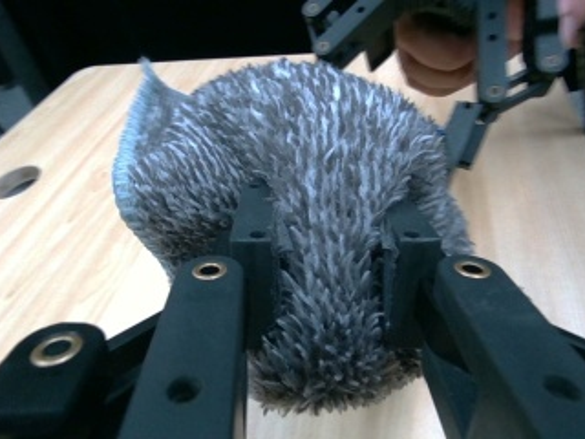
How much farther the point at 556,50 is than the cloth near 320,211 from the camera: 65 mm.
The point at 417,302 appears at a camera distance of 84 mm.
In this photo, of the point at 262,414 and the point at 328,150, the more distant one is the point at 262,414.
The image puts the point at 86,200 at a depth of 357 mm.
The straight-line distance between the cloth near 320,211 and the point at 185,160 is 40 mm.
